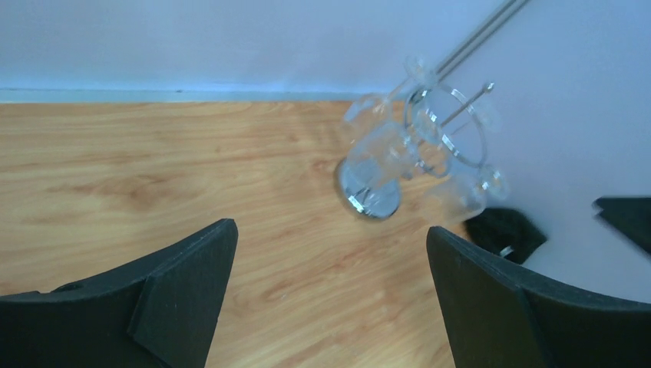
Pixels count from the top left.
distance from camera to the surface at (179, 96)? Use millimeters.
Approximately 554mm.
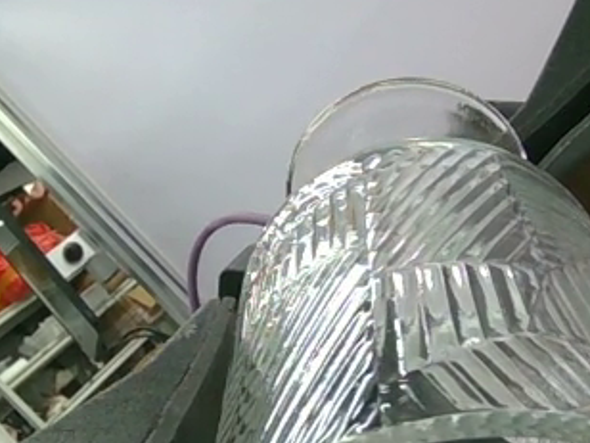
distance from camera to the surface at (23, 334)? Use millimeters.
Approximately 4390mm.
